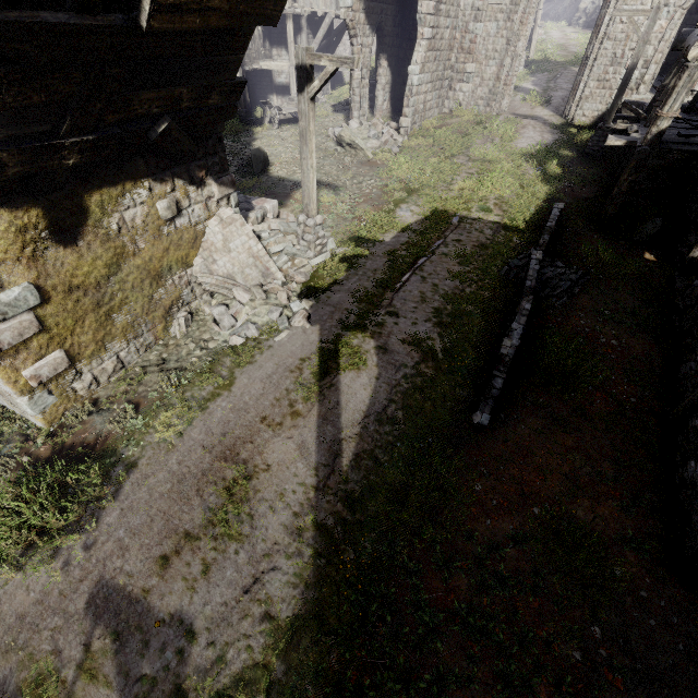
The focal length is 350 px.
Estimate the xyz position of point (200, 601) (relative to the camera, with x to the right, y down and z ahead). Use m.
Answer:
(-1.92, 3.25, 4.50)

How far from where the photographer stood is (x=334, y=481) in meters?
5.57

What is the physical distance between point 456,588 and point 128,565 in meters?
4.48

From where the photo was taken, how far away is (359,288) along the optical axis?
917 centimetres

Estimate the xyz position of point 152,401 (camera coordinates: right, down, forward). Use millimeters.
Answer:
(-3887, 1044, 6891)

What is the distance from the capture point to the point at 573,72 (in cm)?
2625

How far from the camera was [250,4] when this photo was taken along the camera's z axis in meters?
5.41

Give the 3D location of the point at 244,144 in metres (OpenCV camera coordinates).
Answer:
(-5.67, -11.14, 19.02)

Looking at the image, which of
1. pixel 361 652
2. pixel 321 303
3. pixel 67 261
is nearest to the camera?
pixel 361 652

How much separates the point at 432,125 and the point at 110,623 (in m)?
22.7

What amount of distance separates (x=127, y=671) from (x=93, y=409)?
4445 millimetres

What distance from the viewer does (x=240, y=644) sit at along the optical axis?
4.18 m

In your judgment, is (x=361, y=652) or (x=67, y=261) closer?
(x=361, y=652)

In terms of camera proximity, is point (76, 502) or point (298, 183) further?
point (298, 183)

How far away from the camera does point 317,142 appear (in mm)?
18344

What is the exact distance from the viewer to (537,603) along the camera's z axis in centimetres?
453

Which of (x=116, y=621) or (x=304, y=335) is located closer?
(x=116, y=621)

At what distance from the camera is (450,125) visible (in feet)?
62.0

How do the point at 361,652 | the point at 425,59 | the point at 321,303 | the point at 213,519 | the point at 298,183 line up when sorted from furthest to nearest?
the point at 425,59, the point at 298,183, the point at 321,303, the point at 213,519, the point at 361,652

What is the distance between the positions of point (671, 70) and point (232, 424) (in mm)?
17427

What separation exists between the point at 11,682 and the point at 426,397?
662cm

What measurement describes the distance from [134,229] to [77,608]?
19.9 ft

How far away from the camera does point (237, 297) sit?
28.0 ft
